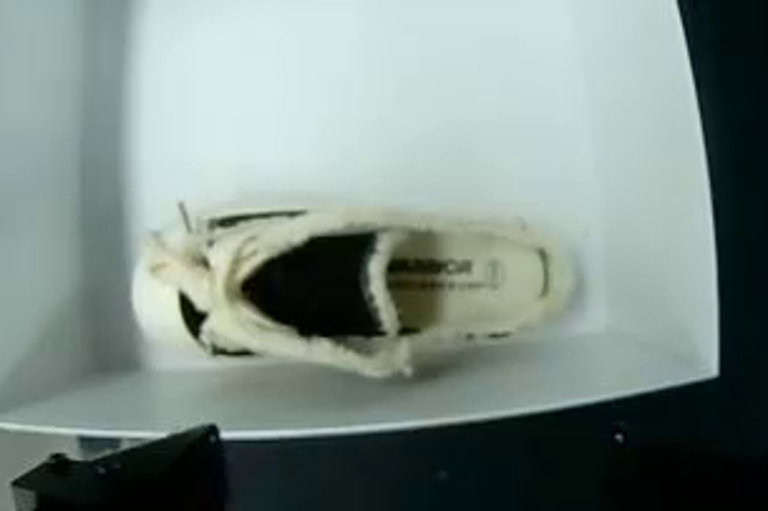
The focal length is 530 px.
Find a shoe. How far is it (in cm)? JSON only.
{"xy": [351, 288], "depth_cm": 27.8}
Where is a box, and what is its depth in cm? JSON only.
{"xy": [401, 8], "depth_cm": 33.9}
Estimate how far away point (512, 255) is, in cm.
31.3
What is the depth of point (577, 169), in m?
0.34
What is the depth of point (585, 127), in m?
0.34
